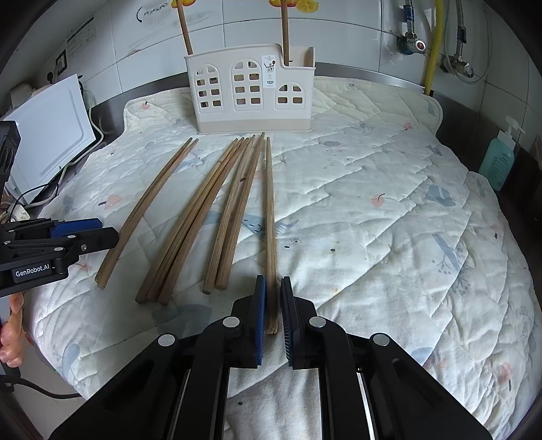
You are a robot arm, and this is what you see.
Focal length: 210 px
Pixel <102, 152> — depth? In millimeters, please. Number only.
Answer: 327
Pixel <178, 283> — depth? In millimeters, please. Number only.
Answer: 131
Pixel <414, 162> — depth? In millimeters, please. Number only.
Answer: 237
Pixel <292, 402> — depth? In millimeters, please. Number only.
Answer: 78
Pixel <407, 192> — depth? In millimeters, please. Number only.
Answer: 188
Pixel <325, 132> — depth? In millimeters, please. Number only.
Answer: 298
